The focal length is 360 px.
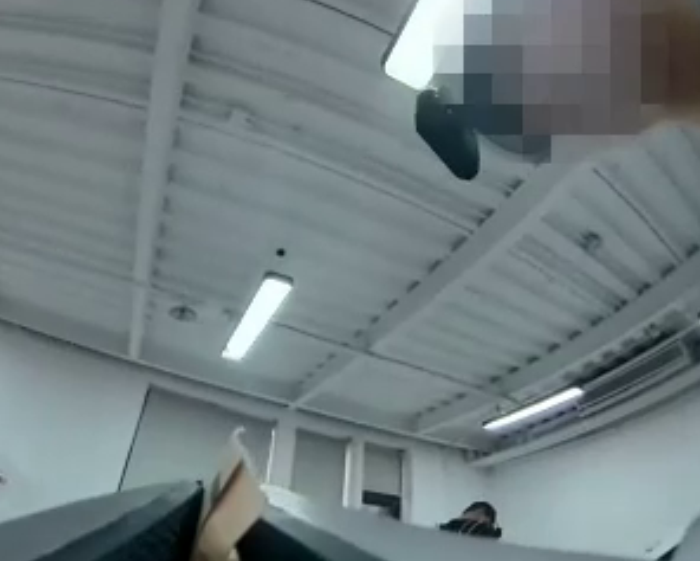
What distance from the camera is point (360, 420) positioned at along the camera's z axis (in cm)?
429.6

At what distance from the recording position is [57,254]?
2205 mm

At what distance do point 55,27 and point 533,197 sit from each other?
2562mm

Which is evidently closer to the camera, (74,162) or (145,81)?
(145,81)

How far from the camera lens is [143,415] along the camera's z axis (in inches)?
121.60

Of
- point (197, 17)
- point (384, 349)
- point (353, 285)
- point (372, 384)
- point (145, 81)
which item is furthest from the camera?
point (372, 384)

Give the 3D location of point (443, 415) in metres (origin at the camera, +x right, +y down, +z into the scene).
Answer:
(1.187, 1.580, 4.350)

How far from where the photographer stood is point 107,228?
2.08 m

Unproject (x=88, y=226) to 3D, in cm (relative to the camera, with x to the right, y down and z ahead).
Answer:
(-178.3, -43.9, 204.1)

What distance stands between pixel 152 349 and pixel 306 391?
68.53 inches

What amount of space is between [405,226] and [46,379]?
3605 millimetres

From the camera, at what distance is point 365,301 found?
9.333 ft

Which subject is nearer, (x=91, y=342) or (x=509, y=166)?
(x=509, y=166)

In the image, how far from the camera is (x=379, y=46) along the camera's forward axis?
1498 mm

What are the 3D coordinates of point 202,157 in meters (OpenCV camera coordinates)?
(-0.764, -0.698, 1.803)

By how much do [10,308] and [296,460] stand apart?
3708 mm

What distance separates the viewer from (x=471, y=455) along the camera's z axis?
17.277 ft

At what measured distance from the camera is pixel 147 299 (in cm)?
269.8

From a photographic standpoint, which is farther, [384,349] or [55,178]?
[384,349]

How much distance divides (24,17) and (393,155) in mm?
1968

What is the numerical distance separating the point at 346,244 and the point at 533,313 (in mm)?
1729

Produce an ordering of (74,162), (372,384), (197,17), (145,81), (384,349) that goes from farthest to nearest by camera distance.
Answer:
(372,384)
(384,349)
(74,162)
(145,81)
(197,17)

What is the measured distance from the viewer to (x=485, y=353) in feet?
11.43
